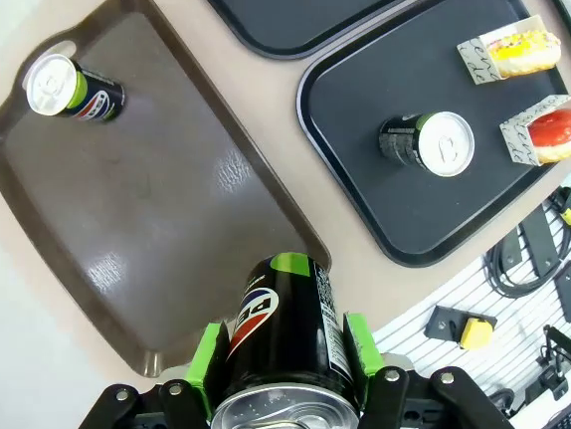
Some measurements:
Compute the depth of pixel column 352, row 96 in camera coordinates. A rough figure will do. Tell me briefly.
Pixel column 352, row 96 sits 37 cm from the camera.
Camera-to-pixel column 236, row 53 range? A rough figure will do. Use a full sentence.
The distance between the camera and pixel column 236, row 53 comes out to 35 cm.
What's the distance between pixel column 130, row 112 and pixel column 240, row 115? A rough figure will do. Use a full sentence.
The estimated distance from pixel column 240, row 115 to pixel column 130, row 112 is 12 cm.
